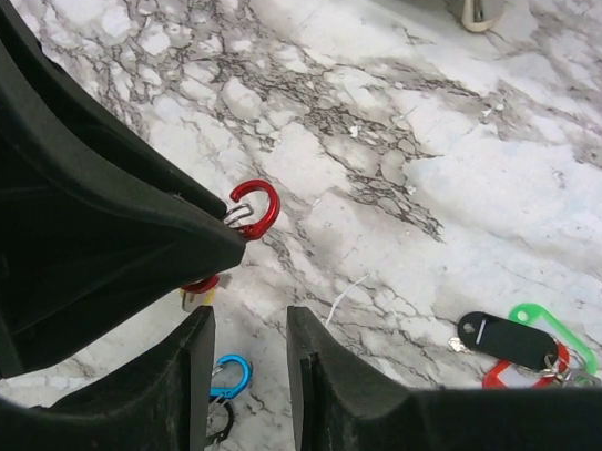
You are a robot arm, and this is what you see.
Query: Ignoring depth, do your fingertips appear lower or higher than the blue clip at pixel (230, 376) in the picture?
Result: higher
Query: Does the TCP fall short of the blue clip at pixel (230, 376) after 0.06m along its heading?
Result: nope
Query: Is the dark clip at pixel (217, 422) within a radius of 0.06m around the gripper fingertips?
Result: nope
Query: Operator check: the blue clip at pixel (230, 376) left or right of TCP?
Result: left
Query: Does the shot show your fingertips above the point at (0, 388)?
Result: yep
